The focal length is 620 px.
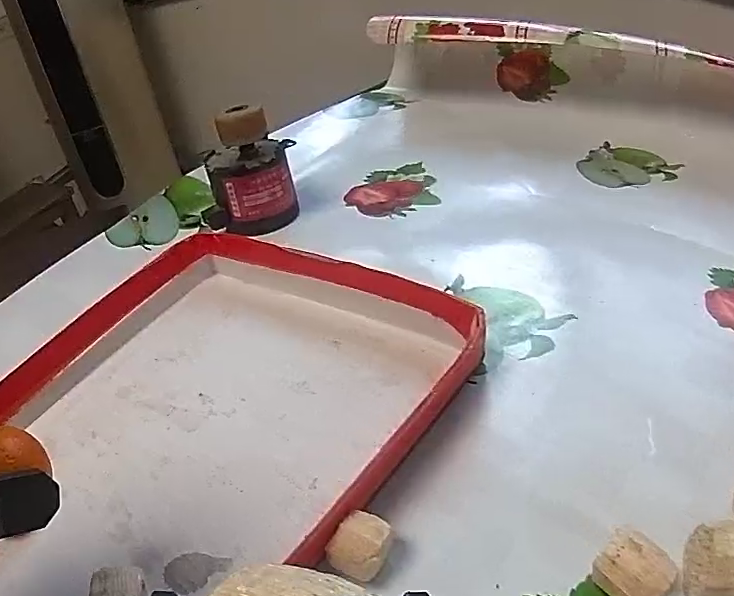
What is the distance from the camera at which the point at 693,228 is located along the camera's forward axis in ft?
1.269

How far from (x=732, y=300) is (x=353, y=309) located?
22.5 cm

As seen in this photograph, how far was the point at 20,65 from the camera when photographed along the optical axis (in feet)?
6.004

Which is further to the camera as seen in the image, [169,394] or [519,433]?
[169,394]

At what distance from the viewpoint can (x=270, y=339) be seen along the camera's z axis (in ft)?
1.082

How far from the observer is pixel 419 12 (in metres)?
1.418

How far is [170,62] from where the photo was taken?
6.562 ft

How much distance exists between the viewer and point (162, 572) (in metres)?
0.218

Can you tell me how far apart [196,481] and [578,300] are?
22.3 cm

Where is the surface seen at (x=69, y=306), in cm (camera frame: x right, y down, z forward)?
(-20.2, -0.1, 38.9)

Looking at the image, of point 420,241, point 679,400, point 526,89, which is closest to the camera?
point 679,400

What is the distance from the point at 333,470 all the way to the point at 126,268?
0.250 meters

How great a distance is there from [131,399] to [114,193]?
1837mm

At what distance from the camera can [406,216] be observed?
430 millimetres

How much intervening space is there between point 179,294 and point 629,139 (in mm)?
406

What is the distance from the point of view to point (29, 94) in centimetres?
187.9

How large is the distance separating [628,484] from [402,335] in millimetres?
137

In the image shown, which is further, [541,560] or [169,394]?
[169,394]

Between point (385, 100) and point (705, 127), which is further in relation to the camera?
point (385, 100)

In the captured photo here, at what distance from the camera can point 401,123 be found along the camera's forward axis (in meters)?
0.578

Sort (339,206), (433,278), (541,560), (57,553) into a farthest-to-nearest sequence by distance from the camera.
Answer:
1. (339,206)
2. (433,278)
3. (57,553)
4. (541,560)

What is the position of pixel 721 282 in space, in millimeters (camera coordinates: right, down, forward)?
(217, -22, 336)

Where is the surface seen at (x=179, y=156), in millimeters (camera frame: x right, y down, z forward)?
(-703, -577, 2293)
